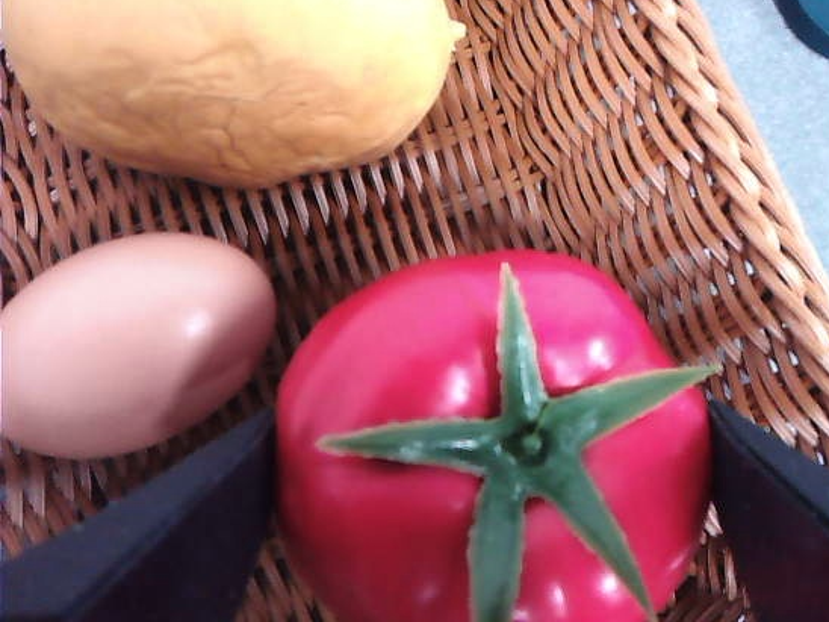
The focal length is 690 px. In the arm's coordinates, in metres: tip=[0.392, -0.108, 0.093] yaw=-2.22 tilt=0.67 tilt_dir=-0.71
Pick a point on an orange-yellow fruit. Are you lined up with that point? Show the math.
Orange-yellow fruit: pixel (227, 32)
Going straight down, the gripper lands at: (500, 424)
Gap right in the image ≈ -0.052 m
Gap up in the image ≈ 0.074 m
Image right, in the arm's axes = (cos(yaw), sin(yaw)) = (cos(-2.22), sin(-2.22)) = (-0.605, -0.797)
Image up, in the arm's axes = (-sin(yaw), cos(yaw)) = (0.797, -0.605)
Move = gap right × image right + gap up × image up = -0.052 × (-0.605, -0.797) + 0.074 × (0.797, -0.605) = (0.090, -0.003) m
Target = tip + move = (0.392, -0.108) + (0.090, -0.003) = (0.482, -0.111) m
Length of the move = √(0.090² + (-0.003)²) = 0.090 m
Lined up (within 0.02 m)? 0.090 ≥ 0.02, so no
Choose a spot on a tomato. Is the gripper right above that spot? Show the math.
Tomato: pixel (492, 448)
Going straight down, the gripper lands at: (500, 424)
Gap right in the image ≈ -0.002 m
Gap up in the image ≈ -0.005 m
Image right, in the arm's axes = (cos(yaw), sin(yaw)) = (cos(-2.22), sin(-2.22)) = (-0.605, -0.797)
Image up, in the arm's axes = (-sin(yaw), cos(yaw)) = (0.797, -0.605)
Move = gap right × image right + gap up × image up = -0.002 × (-0.605, -0.797) + (-0.005) × (0.797, -0.605) = (-0.003, 0.005) m
Target = tip + move = (0.392, -0.108) + (-0.003, 0.005) = (0.389, -0.103) m
Length of the move = √((-0.003)² + 0.005²) = 0.006 m
Lined up (within 0.02 m)? 0.006 < 0.02, so yes
